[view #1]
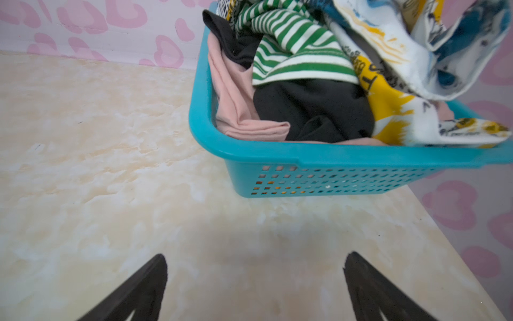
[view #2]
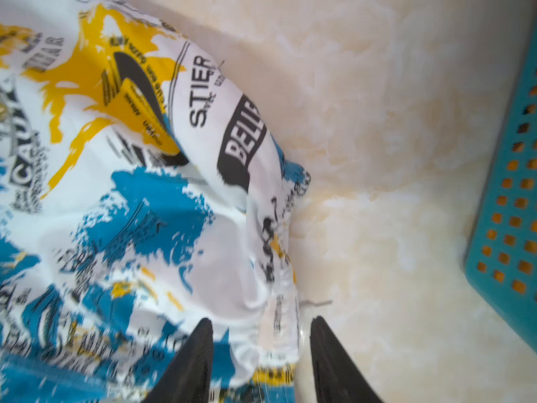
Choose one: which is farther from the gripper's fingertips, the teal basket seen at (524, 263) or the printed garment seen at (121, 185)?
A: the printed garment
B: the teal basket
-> B
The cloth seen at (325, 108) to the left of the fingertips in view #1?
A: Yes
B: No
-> B
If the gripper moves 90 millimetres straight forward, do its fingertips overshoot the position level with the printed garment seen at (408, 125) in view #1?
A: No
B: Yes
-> B
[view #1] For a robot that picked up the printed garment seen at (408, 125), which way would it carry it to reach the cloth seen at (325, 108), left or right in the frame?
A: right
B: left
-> B
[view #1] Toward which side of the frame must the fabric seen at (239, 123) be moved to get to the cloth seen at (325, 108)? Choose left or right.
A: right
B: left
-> A
